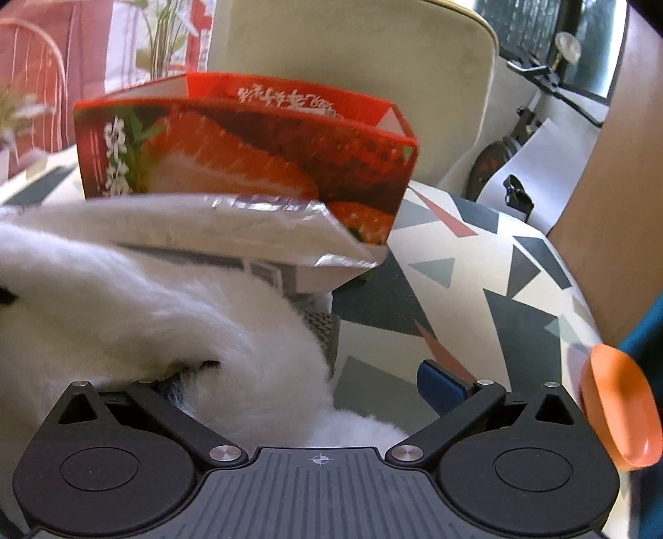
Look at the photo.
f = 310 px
The spot at pixel column 540, row 97 sits 34.6 inches from the camera.
As far as I can tell, the spot at pixel column 158, row 245 is 3.9 inches from the camera.
Between the spot at pixel column 422, row 253 and the spot at pixel column 135, row 313, the one lying at greater depth is the spot at pixel column 422, row 253.
The spot at pixel column 168, row 374 appears at a camera distance of 3.5 inches.
Of the spot at pixel column 160, row 53 and the spot at pixel column 336, row 131, the camera is farther from the spot at pixel column 160, row 53.
The spot at pixel column 135, row 313 and the spot at pixel column 540, row 97 sit about 60.9 inches from each other.
